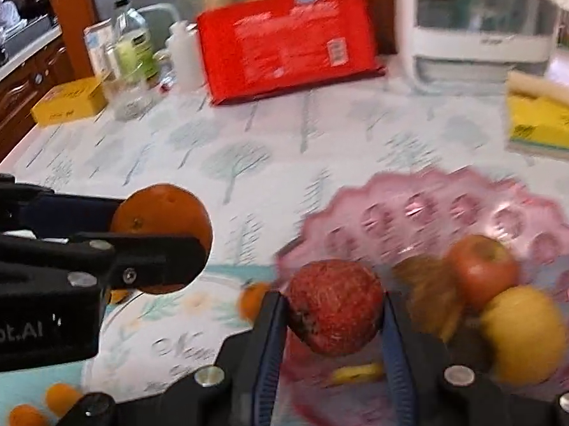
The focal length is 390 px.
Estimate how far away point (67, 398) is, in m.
0.246
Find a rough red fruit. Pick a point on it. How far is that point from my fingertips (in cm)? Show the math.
Where the fingertips would meet: at (335, 307), depth ≈ 12.9 cm
Rough red fruit: at (336, 297), depth ≈ 10.4 cm
Forward = object depth − fingertip depth = 10.4 − 12.9 = -2.5 cm
Right of the fingertips ≈ 0.0 cm
Down from the fingertips ≈ -1.0 cm
Distance = √(forward² + right² + down²) = √((-2.5)² + 0.0² + (-1.0)²) = 2.7 cm
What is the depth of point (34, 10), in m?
1.424
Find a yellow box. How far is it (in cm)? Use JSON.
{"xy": [77, 99], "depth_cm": 64.2}
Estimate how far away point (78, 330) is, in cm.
6.6
